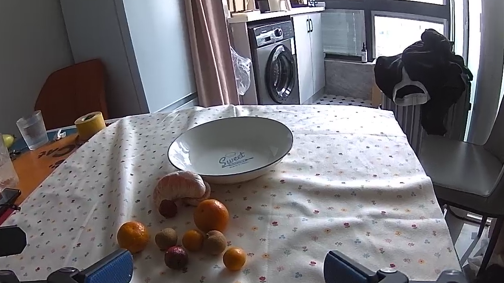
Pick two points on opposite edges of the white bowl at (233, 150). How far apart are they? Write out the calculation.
Actual size: about 20.2 cm
Edge pixels: (168, 159), (292, 141)
Size in pixels = sqrt((292 - 168)^2 + (159 - 141)^2) = 125 px
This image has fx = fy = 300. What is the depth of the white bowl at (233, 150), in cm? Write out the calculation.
Distance from the camera = focal length * actual size / size in pixels = 300 * 20.2 / 125 = 48.5 cm
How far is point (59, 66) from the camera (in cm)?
133.7
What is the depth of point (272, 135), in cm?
52.0
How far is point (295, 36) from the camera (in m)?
2.164
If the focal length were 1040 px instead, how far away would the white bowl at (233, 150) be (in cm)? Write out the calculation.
Distance from the camera = focal length * actual size / size in pixels = 1040 * 20.2 / 125 = 168.1 cm
